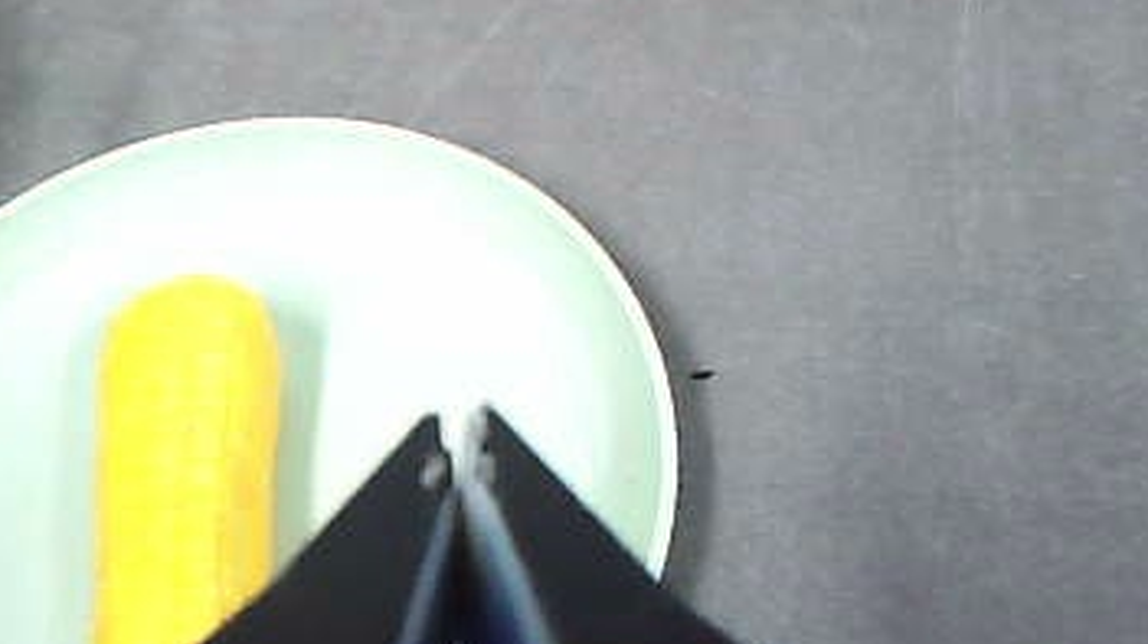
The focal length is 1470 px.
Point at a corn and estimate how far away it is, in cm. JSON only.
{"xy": [191, 367], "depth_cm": 32.5}
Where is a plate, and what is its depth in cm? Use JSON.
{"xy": [423, 282], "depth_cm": 37.6}
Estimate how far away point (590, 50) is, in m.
0.435
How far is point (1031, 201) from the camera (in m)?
0.382
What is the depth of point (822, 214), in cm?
38.7
